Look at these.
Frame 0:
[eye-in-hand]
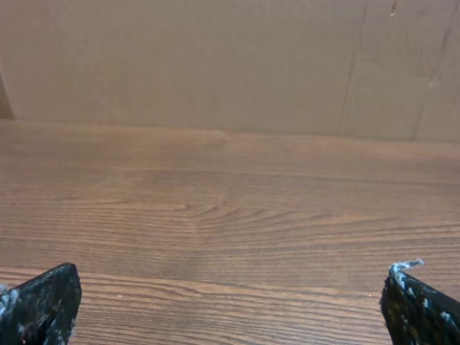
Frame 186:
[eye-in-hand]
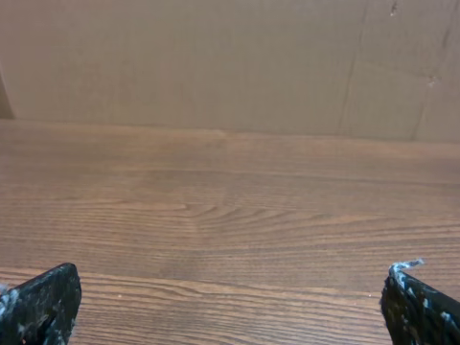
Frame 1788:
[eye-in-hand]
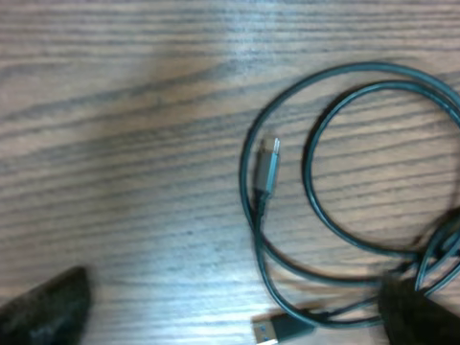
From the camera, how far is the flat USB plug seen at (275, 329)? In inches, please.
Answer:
~7.9 inches.
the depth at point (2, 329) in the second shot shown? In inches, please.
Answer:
~2.6 inches.
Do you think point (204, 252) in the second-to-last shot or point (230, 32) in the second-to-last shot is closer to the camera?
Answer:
Point (204, 252) in the second-to-last shot.
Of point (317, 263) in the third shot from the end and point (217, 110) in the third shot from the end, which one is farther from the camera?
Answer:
Point (217, 110) in the third shot from the end.
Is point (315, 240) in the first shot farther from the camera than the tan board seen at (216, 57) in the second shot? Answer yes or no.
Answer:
No.
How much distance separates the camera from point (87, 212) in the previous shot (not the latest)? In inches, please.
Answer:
~15.4 inches.
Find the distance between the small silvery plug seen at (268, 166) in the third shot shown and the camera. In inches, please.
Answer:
~6.4 inches.
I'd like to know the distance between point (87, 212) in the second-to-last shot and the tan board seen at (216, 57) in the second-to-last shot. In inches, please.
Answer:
~13.5 inches.
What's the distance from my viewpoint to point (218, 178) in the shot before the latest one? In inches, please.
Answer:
~18.3 inches.
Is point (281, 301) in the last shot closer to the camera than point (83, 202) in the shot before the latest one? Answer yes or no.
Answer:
Yes.
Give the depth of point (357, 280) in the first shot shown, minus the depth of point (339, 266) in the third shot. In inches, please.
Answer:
4.4 inches.
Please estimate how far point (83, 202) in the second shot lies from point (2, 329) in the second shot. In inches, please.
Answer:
~14.7 inches.
